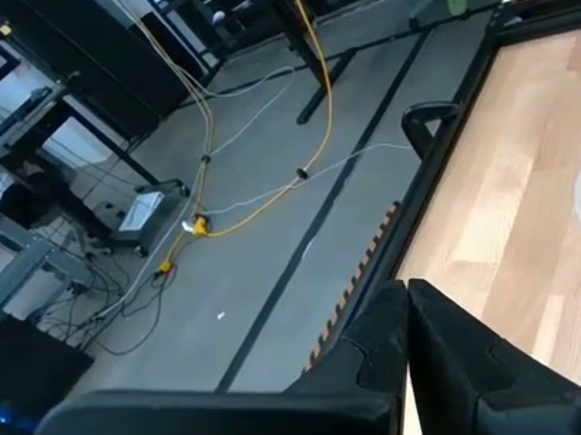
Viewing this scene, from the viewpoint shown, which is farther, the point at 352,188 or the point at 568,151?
the point at 352,188

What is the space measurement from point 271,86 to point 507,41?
340.6 centimetres

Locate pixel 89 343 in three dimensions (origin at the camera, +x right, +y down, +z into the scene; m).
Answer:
(-1.128, 0.716, 2.803)

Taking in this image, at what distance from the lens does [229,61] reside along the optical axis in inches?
204.04

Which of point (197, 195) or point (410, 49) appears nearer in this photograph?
point (410, 49)

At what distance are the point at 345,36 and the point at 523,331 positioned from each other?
3585mm

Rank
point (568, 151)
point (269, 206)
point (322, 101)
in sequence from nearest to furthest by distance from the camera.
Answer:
point (568, 151)
point (269, 206)
point (322, 101)

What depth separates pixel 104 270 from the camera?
3359mm

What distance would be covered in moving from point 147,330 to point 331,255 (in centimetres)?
114.3

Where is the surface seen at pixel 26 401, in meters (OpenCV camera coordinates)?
(-1.303, 0.921, 2.507)

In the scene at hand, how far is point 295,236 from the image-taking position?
2198 millimetres

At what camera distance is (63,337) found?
3038 millimetres

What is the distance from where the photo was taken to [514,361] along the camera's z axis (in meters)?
0.062

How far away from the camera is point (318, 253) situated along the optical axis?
2009 millimetres

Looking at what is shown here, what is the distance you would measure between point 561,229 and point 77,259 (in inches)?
133.34

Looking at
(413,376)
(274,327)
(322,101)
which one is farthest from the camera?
(322,101)

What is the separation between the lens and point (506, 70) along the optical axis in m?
0.544

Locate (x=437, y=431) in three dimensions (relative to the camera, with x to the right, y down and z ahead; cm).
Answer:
(2.5, 3.6, 7.5)

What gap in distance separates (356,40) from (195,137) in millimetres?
1645

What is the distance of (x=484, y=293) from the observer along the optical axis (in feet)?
1.199

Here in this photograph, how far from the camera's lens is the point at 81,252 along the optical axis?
12.022 feet

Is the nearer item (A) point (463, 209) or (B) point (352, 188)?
(A) point (463, 209)

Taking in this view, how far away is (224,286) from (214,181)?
113.2 centimetres
